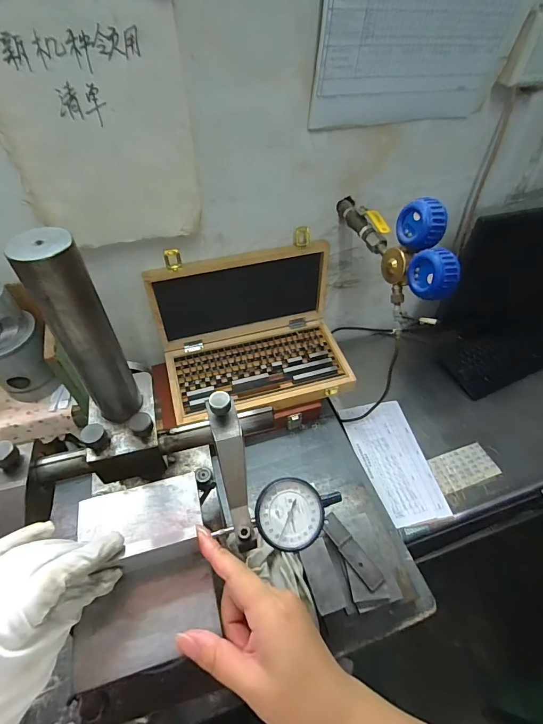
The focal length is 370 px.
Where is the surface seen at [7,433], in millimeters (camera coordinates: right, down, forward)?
(-399, 108, 563)

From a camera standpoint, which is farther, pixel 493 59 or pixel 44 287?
pixel 493 59

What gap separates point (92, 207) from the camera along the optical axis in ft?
1.652

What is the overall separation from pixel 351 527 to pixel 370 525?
0.031m

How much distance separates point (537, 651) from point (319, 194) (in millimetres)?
1439

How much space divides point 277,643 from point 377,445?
57.6cm

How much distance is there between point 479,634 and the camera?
119.5 centimetres

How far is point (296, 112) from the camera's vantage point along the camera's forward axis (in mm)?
539

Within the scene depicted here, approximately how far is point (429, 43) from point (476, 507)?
0.758m

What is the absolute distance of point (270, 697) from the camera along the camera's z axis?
0.774ft

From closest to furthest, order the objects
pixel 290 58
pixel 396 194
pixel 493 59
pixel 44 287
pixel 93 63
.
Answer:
1. pixel 44 287
2. pixel 93 63
3. pixel 290 58
4. pixel 493 59
5. pixel 396 194

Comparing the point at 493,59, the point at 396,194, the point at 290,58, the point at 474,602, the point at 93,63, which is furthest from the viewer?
the point at 474,602

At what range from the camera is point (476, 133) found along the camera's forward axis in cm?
66.1

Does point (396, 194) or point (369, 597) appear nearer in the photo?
point (369, 597)

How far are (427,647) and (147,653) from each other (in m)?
1.404

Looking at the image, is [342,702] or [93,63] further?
[93,63]

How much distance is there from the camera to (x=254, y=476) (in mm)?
685

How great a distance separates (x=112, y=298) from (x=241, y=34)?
1.469 ft

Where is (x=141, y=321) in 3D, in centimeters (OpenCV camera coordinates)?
(-25.7, -8.1, 74.0)

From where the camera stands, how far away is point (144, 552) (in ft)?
0.916

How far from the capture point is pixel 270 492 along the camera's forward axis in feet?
0.989

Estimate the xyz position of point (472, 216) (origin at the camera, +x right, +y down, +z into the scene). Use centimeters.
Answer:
(43.1, -31.1, 79.7)

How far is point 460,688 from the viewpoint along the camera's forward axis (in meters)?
1.182
